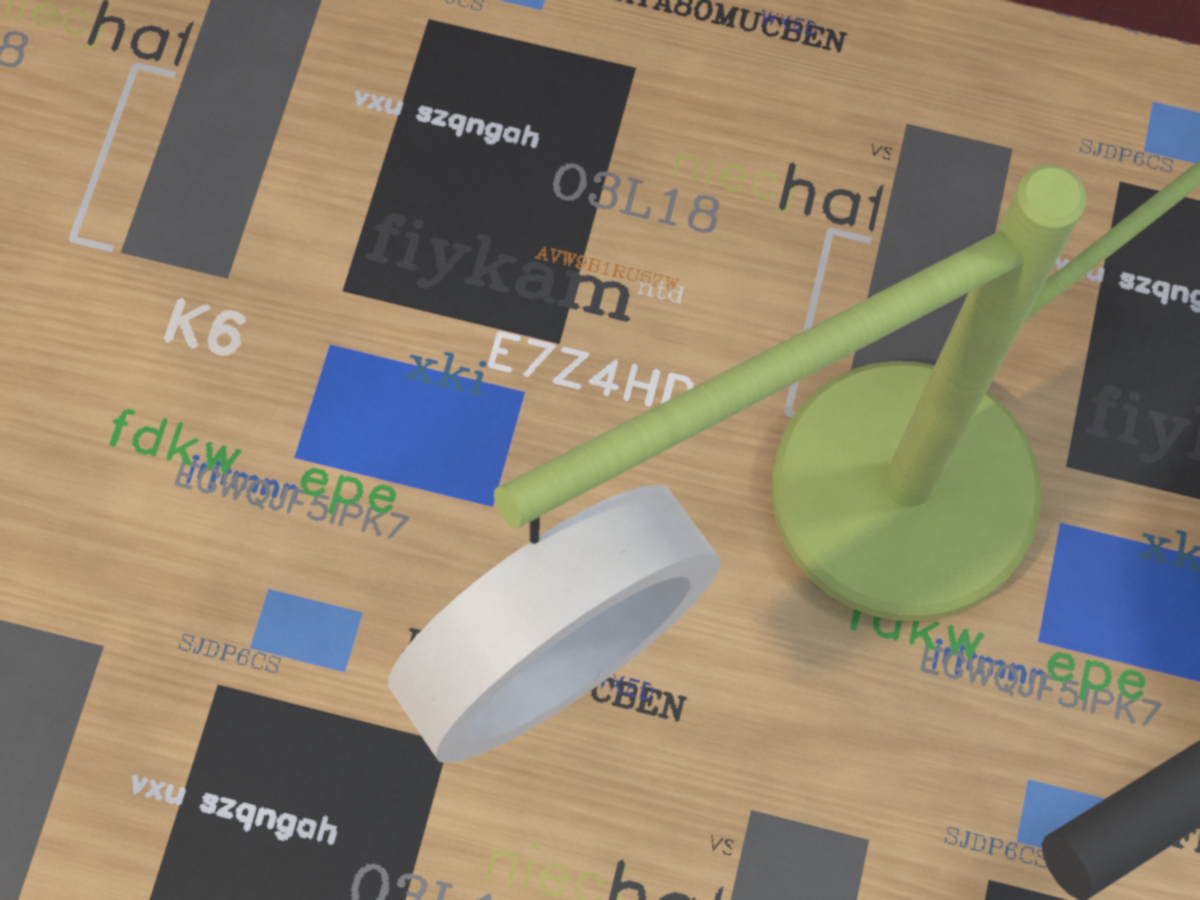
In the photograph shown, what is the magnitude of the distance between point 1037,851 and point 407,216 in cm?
34.1

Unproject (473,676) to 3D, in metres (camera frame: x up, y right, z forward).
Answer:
(-0.059, -0.033, 0.579)

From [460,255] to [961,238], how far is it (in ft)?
0.651

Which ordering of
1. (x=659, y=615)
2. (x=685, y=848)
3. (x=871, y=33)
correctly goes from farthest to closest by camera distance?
(x=871, y=33)
(x=685, y=848)
(x=659, y=615)

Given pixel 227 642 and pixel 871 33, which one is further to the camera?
pixel 871 33

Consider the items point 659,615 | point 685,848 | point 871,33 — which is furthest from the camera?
point 871,33

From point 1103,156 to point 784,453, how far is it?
0.623ft

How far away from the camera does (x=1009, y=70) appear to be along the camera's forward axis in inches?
35.60

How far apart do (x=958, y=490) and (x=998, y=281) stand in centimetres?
20.0

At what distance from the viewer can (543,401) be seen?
33.43 inches

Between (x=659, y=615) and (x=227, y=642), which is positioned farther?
(x=227, y=642)

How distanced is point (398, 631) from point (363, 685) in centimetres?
2.4

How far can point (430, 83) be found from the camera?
0.894 m

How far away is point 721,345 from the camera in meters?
0.859

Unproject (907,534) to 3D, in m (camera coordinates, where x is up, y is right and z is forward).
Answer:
(-0.031, 0.114, 0.821)

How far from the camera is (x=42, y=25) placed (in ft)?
2.945

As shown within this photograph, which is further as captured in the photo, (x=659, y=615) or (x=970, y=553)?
(x=970, y=553)

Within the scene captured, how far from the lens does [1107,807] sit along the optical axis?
66.3 centimetres

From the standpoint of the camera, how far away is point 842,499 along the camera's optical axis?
0.824 m

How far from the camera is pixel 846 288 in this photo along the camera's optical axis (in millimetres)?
869

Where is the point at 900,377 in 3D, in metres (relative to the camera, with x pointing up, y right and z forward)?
(0.028, 0.114, 0.842)

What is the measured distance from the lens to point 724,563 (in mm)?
829

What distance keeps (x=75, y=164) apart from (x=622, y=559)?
0.391m
